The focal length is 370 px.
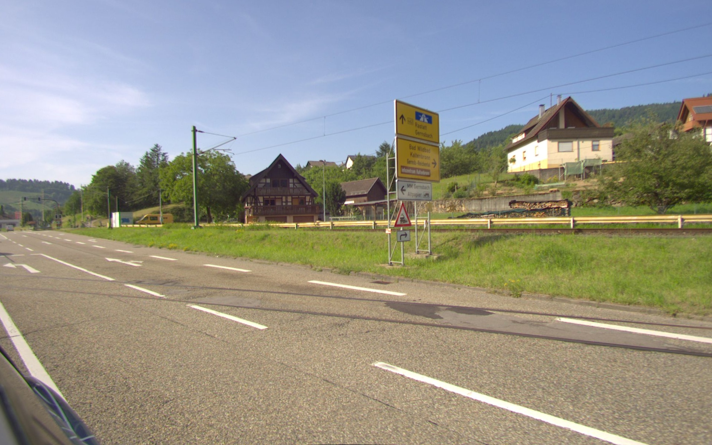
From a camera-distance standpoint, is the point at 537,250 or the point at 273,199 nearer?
the point at 537,250

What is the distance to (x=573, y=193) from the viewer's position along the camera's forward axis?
3601 centimetres

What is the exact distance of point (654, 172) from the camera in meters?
21.8

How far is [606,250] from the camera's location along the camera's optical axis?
952cm

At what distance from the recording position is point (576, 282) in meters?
7.86

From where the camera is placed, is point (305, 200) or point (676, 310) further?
point (305, 200)

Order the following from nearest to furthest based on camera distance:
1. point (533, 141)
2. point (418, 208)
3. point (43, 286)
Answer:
1. point (43, 286)
2. point (418, 208)
3. point (533, 141)

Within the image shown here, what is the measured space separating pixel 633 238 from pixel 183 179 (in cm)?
5518

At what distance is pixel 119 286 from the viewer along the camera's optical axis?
365 inches

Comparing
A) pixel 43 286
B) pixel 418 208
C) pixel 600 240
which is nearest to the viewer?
pixel 43 286

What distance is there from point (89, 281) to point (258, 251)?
7035 mm

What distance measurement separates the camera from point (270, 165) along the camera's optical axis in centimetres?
4933

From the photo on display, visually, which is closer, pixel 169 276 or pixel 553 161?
pixel 169 276

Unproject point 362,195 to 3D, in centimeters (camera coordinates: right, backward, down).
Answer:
(152, -4784, -320)

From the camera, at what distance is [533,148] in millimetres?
54364

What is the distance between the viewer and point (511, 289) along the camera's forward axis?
7800 millimetres

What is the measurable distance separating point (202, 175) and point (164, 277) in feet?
165

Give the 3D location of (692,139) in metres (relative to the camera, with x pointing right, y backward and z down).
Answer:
(19.83, -21.42, -4.60)

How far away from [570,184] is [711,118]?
35.2 m

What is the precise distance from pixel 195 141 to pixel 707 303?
90.6ft

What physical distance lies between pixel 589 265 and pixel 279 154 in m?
44.6

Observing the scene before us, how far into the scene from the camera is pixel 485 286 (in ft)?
26.7

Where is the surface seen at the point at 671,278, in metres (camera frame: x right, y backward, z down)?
(6.52, -7.51, 1.13)
